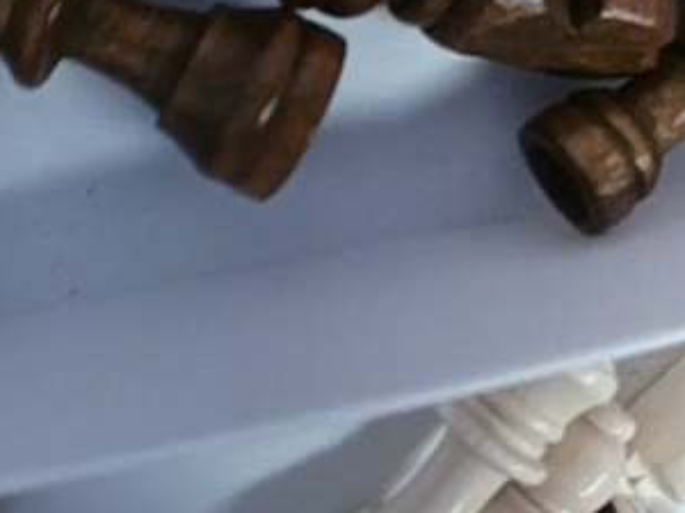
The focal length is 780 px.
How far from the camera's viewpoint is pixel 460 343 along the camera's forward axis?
0.06 meters

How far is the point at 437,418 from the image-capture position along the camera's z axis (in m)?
0.09

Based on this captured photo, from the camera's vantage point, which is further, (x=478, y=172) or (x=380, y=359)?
(x=478, y=172)

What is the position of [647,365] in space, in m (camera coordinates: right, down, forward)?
(0.038, 0.013, 0.093)

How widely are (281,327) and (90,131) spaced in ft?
0.09

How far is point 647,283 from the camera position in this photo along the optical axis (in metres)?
0.07

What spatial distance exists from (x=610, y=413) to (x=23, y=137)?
2.79 inches

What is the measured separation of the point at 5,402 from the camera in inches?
2.36

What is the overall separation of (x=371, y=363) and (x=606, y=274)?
26 millimetres

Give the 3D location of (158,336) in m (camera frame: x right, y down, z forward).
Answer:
(-0.016, 0.007, 0.068)

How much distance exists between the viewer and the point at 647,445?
90mm

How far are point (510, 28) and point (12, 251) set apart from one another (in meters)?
0.05

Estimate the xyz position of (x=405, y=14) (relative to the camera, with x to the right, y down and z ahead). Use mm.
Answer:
(6, -21, 67)

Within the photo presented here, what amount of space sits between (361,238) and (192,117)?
0.03 m

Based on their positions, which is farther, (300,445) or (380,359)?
(300,445)

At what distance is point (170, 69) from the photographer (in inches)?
2.44

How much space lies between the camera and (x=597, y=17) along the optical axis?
6.5 cm

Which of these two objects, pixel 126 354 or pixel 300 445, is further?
pixel 300 445

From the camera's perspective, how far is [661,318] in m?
0.06

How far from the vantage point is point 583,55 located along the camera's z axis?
2.83 inches

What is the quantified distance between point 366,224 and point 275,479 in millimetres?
32
